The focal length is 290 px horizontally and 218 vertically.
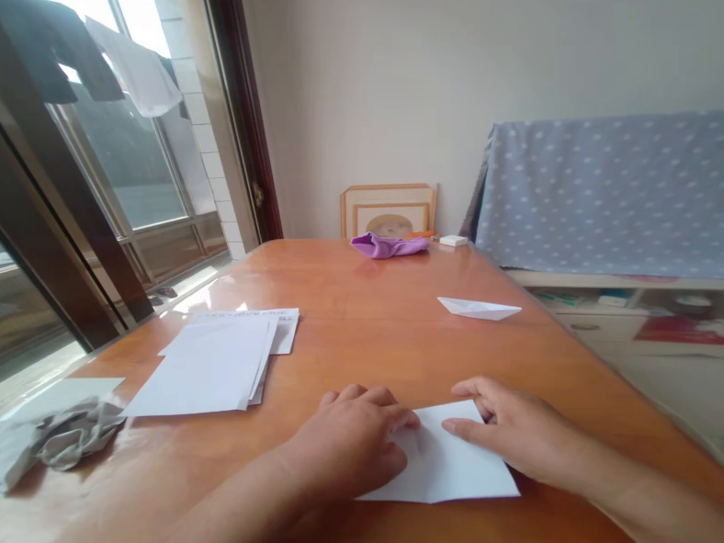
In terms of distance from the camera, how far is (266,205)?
4.463 ft

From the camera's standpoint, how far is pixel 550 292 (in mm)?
1547

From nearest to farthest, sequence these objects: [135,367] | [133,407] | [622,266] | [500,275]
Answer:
[133,407], [135,367], [500,275], [622,266]

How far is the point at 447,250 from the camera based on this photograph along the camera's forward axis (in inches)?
41.73

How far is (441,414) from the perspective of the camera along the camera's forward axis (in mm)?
320

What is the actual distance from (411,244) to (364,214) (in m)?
0.667

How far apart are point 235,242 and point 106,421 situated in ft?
4.230

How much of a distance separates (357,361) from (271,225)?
1.192m

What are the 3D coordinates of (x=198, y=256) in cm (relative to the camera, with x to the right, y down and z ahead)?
(-193.1, -24.2, 330.8)

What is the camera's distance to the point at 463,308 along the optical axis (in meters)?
0.573

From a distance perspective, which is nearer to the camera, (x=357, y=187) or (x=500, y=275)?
(x=500, y=275)

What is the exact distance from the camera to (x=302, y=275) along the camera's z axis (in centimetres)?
83.1

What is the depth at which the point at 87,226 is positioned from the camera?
21.73 inches

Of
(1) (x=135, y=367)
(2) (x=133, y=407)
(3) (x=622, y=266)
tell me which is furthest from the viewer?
(3) (x=622, y=266)

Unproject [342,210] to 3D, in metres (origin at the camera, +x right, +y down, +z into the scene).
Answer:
(-0.109, -0.429, 1.574)

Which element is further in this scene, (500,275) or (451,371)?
(500,275)

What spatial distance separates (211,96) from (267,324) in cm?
123.4

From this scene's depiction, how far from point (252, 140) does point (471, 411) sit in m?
1.413

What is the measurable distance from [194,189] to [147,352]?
125.30 inches

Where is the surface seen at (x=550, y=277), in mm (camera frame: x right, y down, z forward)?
(868, 44, 1450)

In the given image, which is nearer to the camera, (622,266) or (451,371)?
(451,371)

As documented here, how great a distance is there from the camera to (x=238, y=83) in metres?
1.116

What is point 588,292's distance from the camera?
1498mm
